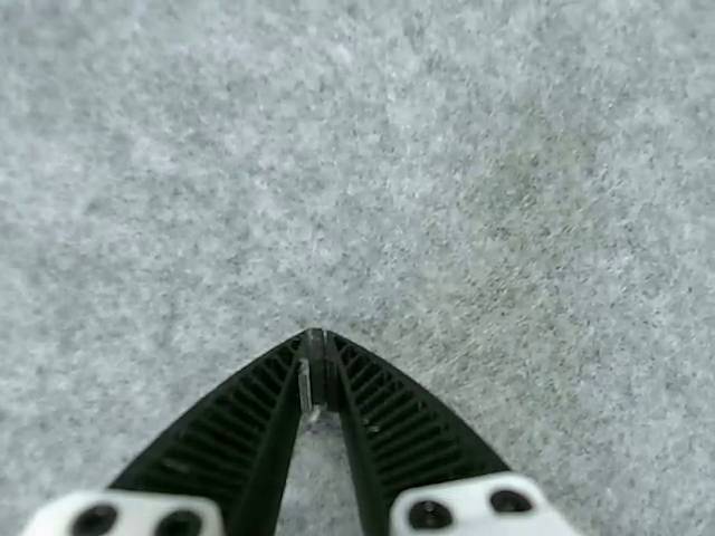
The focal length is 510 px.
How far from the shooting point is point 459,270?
0.138 metres

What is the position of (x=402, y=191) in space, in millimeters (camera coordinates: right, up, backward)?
(15, 18, -131)

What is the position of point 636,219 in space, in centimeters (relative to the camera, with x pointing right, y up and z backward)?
(8.5, 1.2, -15.0)

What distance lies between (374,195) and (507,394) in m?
0.070

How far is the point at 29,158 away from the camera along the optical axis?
109 millimetres

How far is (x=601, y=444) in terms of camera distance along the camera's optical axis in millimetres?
158

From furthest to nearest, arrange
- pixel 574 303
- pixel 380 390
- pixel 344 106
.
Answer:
pixel 574 303
pixel 344 106
pixel 380 390

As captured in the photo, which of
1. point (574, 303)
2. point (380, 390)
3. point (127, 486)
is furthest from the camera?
point (574, 303)

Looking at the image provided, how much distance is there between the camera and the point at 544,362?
0.149 m

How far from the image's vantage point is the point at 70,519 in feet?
0.226

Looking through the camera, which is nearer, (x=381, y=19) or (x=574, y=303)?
(x=381, y=19)

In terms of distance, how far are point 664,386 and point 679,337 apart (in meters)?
0.016

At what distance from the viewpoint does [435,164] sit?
132mm

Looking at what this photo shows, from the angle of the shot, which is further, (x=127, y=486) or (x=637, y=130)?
(x=637, y=130)

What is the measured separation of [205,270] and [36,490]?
63mm

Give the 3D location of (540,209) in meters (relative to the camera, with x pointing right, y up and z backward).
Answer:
(0.054, 0.014, -0.142)

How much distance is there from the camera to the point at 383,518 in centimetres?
7.6

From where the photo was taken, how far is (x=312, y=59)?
12.1 cm

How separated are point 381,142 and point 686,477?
15.1 centimetres

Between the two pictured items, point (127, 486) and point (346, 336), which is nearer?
point (127, 486)

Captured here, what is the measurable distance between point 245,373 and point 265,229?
3.5 cm

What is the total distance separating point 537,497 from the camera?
7.6 centimetres

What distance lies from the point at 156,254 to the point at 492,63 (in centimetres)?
9.6
